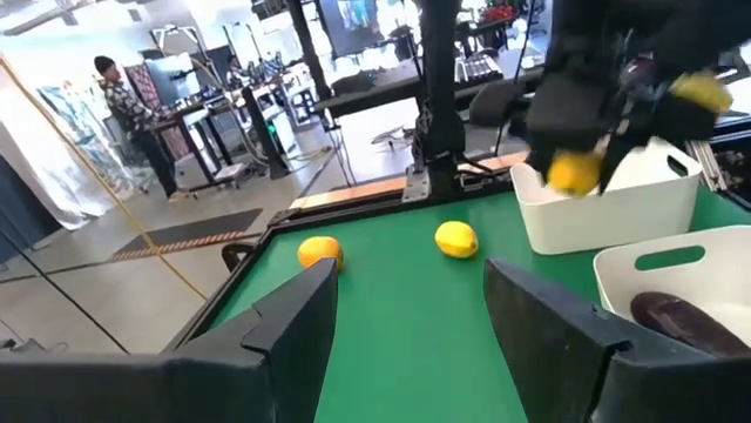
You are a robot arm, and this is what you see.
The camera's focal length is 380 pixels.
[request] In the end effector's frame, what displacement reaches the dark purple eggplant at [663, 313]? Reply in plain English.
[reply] The fingertips will meet the dark purple eggplant at [663, 313] after a gripper-frame move of 22.8cm right, 12.9cm down and 17.4cm forward.
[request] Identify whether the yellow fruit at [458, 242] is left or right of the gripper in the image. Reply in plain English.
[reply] Relative to the end effector, the yellow fruit at [458, 242] falls on the right.
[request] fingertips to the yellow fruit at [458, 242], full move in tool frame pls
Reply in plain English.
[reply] Measured from the fingertips in the gripper's own frame, the yellow fruit at [458, 242] lies 9.7cm right, 15.6cm down and 38.0cm forward.
